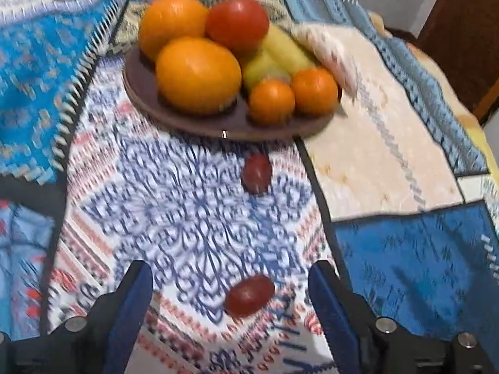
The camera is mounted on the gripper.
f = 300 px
Which is larger in real life: the red tomato at 236,24 or the small dark red fruit at 247,297? Return JSON.

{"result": "red tomato"}

Down or up in the picture: which way must the small dark red fruit at 247,297 go to end up at the brown plate at 234,124? Return JSON.

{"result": "up"}

Quick one: is the brown plate at 234,124 closer to the lens than the small dark red fruit at 247,297, or farther? Return JSON.

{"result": "farther"}

Which way does the red tomato at 236,24 have to go in the picture to reach the small dark red fruit at 247,297? Up or down? Return JSON.

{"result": "down"}

